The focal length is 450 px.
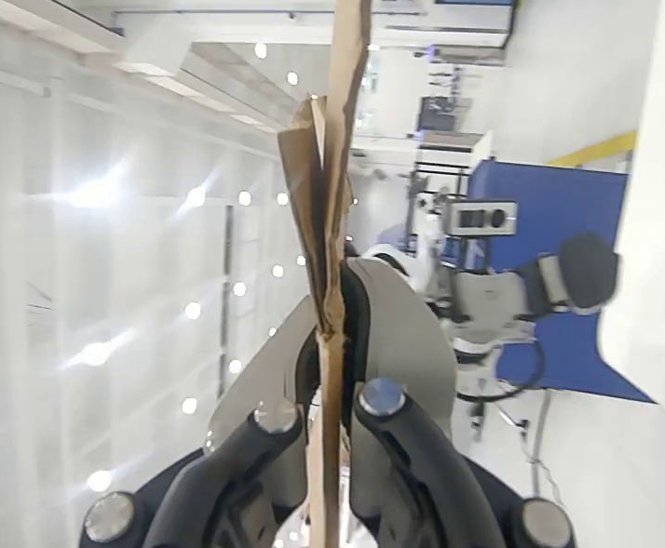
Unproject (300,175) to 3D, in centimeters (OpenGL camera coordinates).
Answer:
(-0.5, 2.1, -9.5)

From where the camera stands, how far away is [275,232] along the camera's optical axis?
772.5 centimetres

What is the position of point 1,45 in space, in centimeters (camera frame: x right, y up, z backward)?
(-281.0, 197.8, -365.5)

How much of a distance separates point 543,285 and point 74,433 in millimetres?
5223

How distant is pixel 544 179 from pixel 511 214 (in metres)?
0.979

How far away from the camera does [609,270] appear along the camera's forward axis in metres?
0.324

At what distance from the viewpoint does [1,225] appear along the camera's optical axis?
368.5 cm

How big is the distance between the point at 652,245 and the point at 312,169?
61.3cm

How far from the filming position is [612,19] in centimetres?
270.0

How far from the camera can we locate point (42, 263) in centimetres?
407.9

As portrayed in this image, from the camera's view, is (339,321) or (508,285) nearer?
(339,321)

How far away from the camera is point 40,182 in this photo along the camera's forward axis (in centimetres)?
404.9

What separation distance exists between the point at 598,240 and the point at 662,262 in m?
0.281

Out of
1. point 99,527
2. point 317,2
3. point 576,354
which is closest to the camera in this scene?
point 99,527

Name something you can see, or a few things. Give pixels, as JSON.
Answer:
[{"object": "cardboard sheet", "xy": [352, 54]}]

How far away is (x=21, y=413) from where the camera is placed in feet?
12.872

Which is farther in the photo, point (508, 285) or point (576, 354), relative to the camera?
point (576, 354)

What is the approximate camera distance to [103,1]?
4605 mm
